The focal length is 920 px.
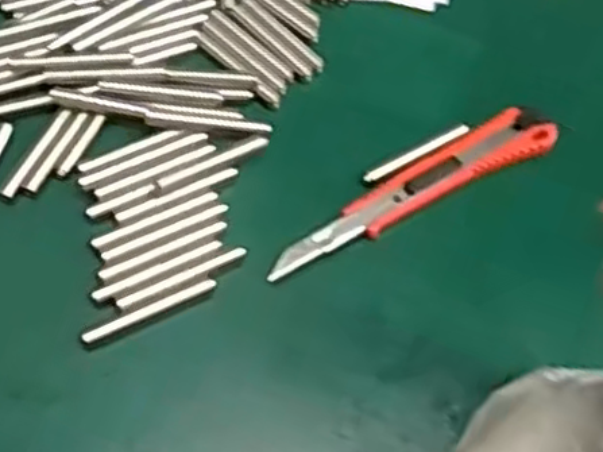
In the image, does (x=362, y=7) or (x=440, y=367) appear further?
(x=362, y=7)

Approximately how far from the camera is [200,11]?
47.1 centimetres

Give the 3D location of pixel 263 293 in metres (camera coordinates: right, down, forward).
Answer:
(-0.016, 0.029, 0.393)

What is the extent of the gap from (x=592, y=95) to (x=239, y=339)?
0.224 m

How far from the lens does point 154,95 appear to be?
443 mm

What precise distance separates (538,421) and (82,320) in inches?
7.36

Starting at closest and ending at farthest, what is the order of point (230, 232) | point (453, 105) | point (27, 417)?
point (27, 417) → point (230, 232) → point (453, 105)

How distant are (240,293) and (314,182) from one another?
0.214ft

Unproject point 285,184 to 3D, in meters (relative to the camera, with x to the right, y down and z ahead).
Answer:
(-0.007, -0.019, 0.420)

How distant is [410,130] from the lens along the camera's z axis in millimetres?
446

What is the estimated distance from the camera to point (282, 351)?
0.380 meters

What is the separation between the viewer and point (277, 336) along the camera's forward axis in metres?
0.384

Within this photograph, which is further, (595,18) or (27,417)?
(595,18)

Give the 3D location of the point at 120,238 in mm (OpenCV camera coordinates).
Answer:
(-79, 5, 401)

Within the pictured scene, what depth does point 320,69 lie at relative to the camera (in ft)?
1.510

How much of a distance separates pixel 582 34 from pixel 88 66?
25.8 centimetres

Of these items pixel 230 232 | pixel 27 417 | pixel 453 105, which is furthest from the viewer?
pixel 453 105

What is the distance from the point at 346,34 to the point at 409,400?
0.199 m

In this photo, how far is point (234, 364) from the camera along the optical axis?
1.234ft

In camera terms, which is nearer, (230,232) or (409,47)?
(230,232)

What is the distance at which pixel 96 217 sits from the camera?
406 millimetres

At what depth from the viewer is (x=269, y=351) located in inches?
14.96

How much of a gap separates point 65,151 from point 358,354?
0.165 metres
